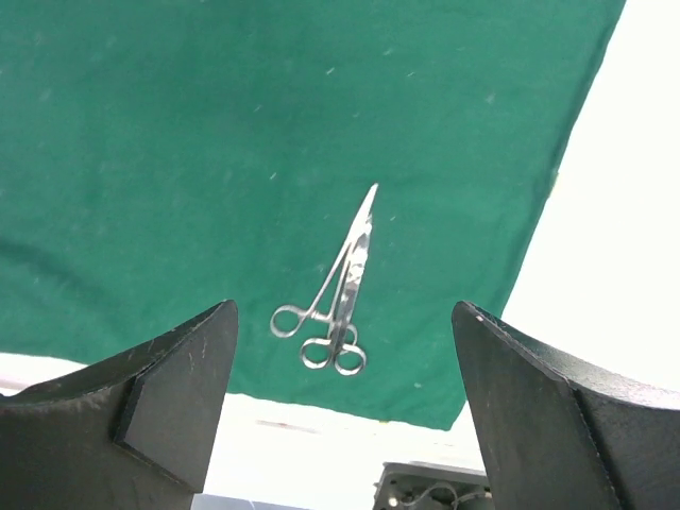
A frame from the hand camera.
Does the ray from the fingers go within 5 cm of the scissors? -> no
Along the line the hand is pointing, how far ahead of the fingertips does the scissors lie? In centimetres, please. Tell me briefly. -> 11.8 cm more.
